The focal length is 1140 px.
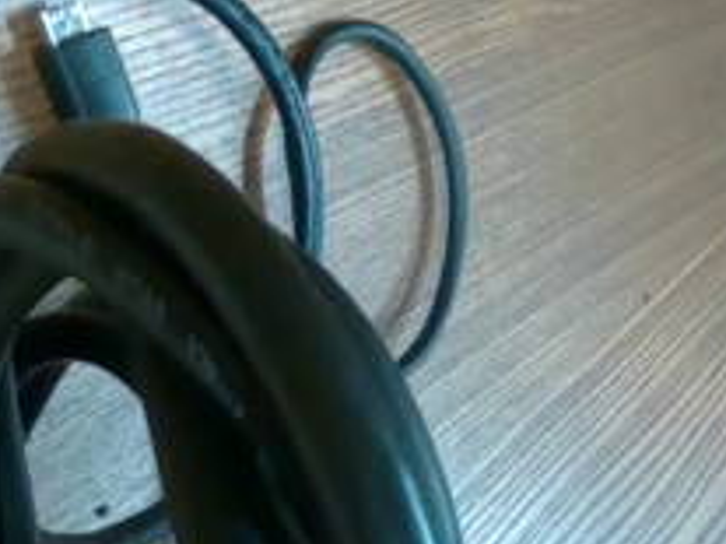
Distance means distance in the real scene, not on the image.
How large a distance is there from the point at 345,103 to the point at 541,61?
10.5 centimetres

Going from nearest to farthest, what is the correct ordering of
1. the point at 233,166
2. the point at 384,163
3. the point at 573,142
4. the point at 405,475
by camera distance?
the point at 405,475, the point at 233,166, the point at 384,163, the point at 573,142

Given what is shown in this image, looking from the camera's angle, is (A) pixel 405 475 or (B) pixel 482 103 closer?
(A) pixel 405 475

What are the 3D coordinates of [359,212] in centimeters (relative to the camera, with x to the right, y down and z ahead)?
(-0.1, -1.6, 30.4)

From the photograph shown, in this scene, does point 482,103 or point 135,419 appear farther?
point 482,103

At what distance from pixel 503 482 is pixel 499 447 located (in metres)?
0.01

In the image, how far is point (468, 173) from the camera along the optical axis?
346mm

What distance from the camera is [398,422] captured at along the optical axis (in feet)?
0.24

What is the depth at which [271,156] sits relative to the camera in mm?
277

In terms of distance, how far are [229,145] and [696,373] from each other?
29.3 centimetres

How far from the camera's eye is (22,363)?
0.12 metres

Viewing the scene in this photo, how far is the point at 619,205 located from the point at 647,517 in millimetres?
129

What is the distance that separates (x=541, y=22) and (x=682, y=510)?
0.23m

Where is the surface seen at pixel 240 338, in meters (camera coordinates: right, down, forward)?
(-0.008, 0.004, 0.075)

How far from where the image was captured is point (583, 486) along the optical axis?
40.9 cm

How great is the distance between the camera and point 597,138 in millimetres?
411

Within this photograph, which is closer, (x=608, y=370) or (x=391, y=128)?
(x=391, y=128)

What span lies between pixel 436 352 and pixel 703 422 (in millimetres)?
214

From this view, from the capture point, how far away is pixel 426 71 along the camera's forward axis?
12.63 inches

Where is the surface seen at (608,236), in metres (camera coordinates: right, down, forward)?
(0.090, -0.013, 0.419)

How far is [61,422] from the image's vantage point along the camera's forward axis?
0.23 meters

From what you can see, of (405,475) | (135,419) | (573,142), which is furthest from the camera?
(573,142)

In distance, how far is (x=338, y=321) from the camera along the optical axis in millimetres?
77
